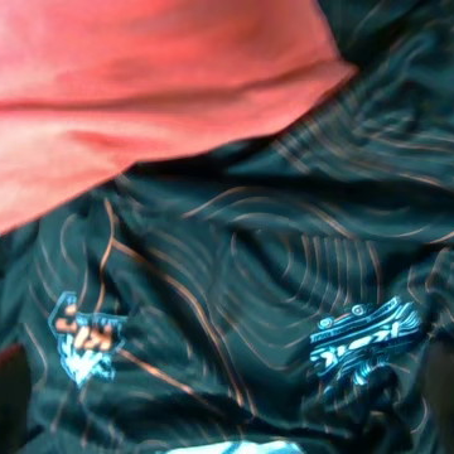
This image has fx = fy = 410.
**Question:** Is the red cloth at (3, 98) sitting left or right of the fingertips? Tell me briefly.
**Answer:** To line up with the red cloth at (3, 98), the gripper must shift left.

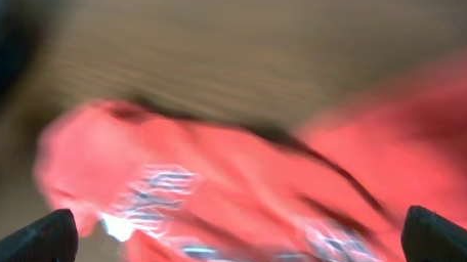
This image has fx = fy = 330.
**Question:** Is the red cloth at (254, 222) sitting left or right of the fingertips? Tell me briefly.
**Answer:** To line up with the red cloth at (254, 222), the gripper must shift right.

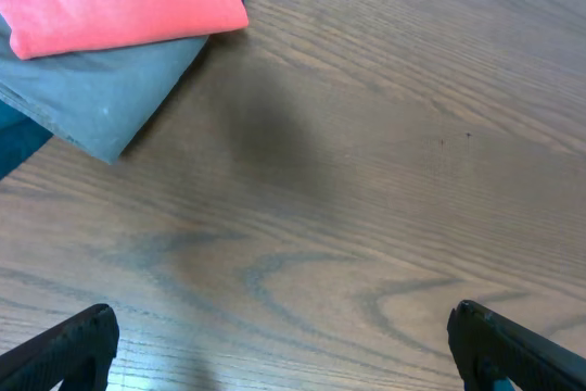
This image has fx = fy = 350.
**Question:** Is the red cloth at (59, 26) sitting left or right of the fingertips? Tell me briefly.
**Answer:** To line up with the red cloth at (59, 26), the gripper must shift left.

